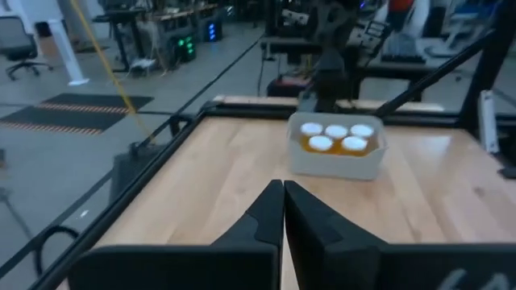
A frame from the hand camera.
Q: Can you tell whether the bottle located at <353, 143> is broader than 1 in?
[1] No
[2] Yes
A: 2
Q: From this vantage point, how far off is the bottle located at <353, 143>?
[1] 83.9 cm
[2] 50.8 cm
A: 2
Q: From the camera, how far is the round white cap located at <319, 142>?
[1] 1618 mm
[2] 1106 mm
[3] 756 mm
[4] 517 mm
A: 4
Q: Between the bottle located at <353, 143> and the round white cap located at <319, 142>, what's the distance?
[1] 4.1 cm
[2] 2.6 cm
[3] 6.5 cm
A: 3
